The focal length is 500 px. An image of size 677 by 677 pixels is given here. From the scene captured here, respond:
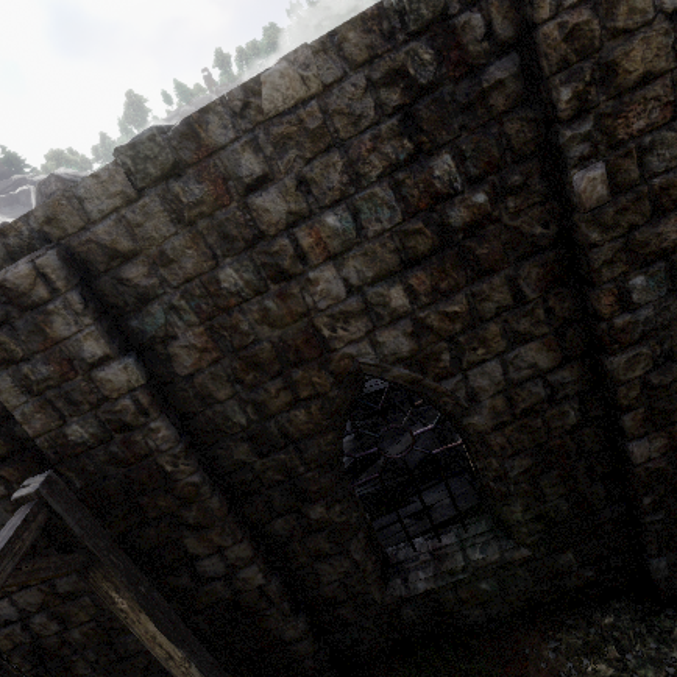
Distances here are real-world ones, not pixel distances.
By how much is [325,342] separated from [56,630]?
5.40 m

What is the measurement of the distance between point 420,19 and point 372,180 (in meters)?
1.20

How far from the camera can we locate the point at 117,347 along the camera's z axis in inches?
186

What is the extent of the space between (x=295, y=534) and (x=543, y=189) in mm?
4608

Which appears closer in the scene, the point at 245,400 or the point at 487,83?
the point at 487,83

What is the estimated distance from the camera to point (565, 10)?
12.5ft

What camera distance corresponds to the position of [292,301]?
4.85m

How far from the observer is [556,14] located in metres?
3.80

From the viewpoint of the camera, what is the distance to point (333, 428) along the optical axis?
542 cm

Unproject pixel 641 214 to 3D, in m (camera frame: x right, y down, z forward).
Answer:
(2.58, -1.05, 4.35)

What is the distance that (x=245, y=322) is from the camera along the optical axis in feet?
16.1

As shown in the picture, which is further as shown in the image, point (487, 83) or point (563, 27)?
point (487, 83)

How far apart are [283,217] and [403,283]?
1.27 meters

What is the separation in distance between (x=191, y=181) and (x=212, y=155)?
0.30 metres

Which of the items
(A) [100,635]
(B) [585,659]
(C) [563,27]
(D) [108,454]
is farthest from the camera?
(A) [100,635]

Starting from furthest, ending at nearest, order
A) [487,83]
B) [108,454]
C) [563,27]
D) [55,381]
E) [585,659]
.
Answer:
[585,659] > [108,454] > [55,381] > [487,83] > [563,27]

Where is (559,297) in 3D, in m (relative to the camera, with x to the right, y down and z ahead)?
(2.15, -0.39, 4.90)

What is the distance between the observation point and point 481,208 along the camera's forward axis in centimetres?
457

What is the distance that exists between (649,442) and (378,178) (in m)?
3.90

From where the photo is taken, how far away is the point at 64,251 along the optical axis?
4543mm

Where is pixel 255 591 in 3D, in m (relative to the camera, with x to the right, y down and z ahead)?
(-1.01, 3.07, 5.84)

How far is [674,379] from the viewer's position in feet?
16.2
